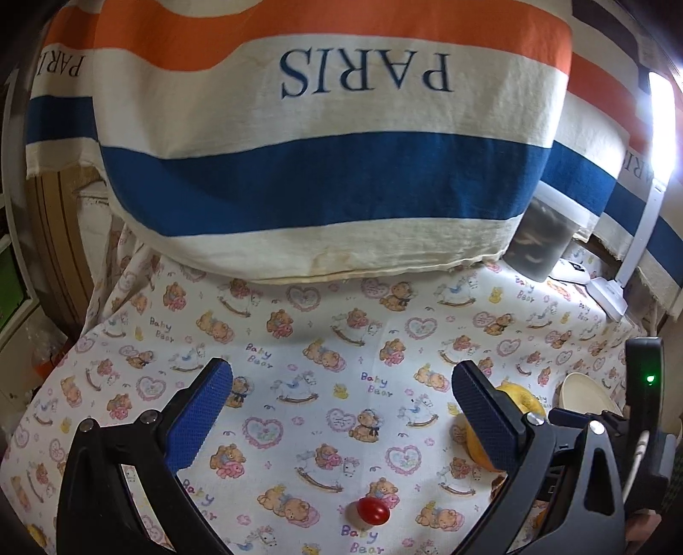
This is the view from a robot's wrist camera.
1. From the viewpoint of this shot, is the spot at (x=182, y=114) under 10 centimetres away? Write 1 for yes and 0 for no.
0
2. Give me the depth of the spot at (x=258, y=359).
26.4 centimetres from the camera.
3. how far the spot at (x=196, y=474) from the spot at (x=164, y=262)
The distance is about 23.1 centimetres.
